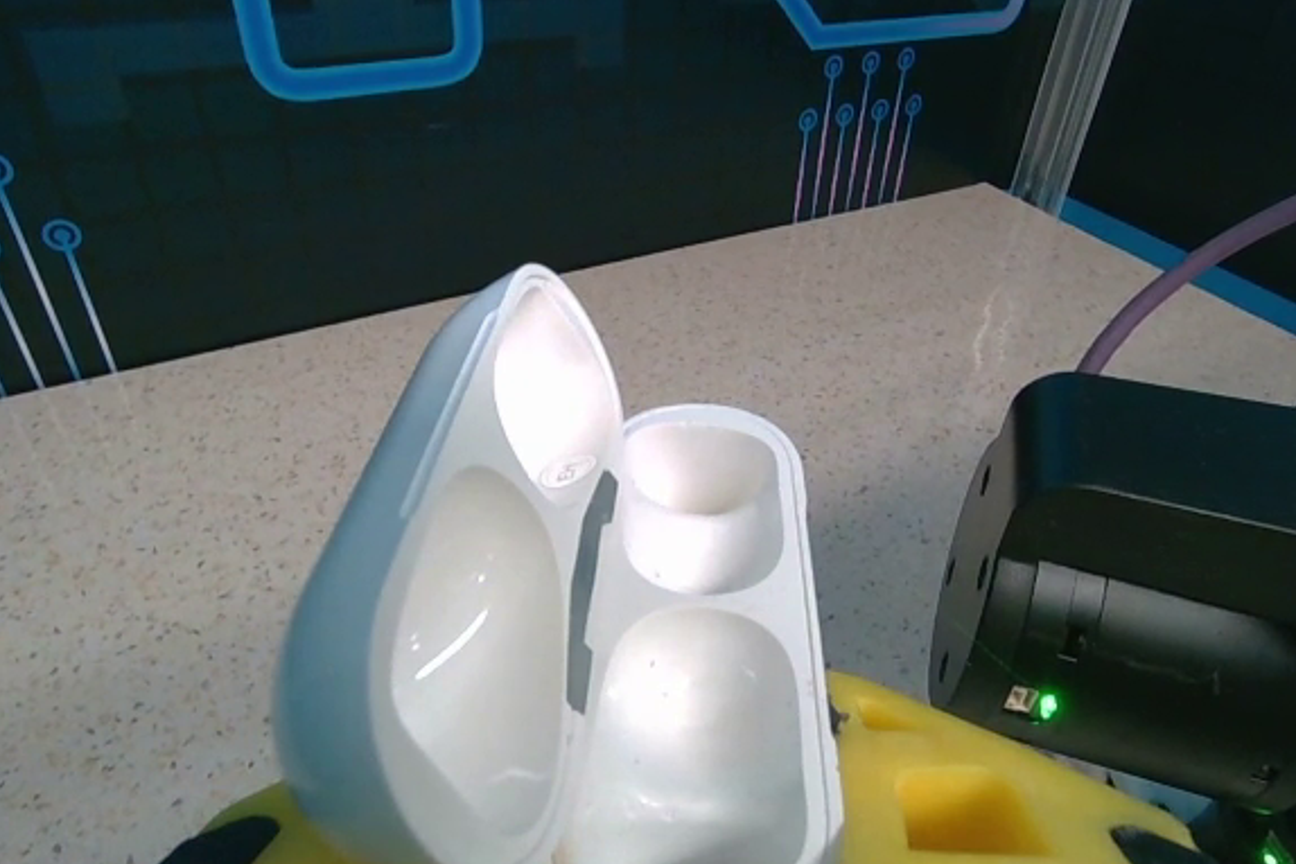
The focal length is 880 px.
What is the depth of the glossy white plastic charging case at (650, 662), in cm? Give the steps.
Physical size: about 3.9 cm
Endpoints: (344, 510), (833, 754)
Apparent size = sqrt((833 - 344)^2 + (754 - 510)^2) = 546 px
Distance from the camera = focal length * physical size / apparent size = 880 * 3.9 / 546 = 6.3 cm
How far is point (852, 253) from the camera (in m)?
0.692
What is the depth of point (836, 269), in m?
0.669
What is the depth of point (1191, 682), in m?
0.140
